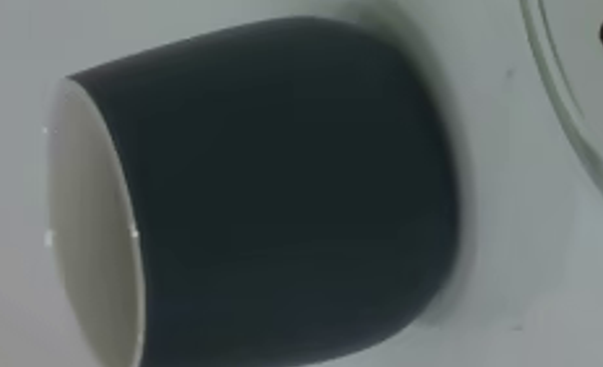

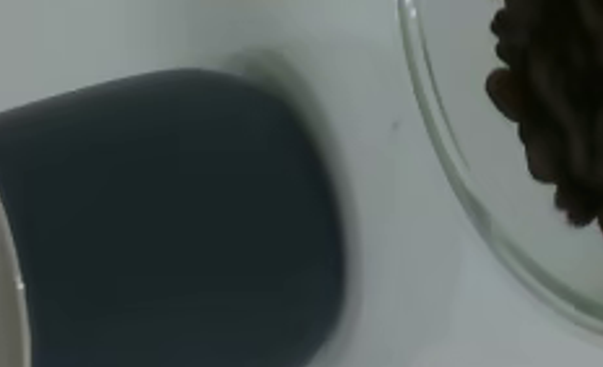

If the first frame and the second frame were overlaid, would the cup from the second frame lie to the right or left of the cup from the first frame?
left
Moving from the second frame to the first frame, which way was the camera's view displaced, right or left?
left
